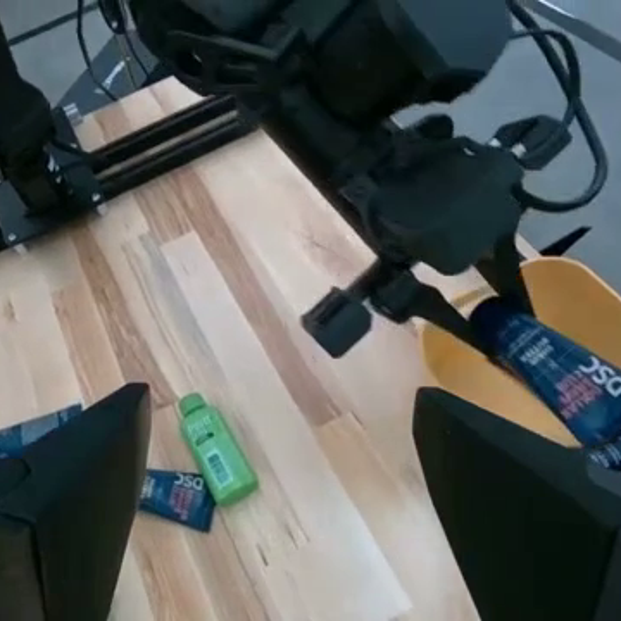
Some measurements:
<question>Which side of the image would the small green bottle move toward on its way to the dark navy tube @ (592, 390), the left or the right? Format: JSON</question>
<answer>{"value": "right"}</answer>
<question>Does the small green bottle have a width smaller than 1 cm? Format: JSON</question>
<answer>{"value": false}</answer>
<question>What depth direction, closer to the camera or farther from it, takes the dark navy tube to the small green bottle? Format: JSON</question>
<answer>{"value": "farther"}</answer>
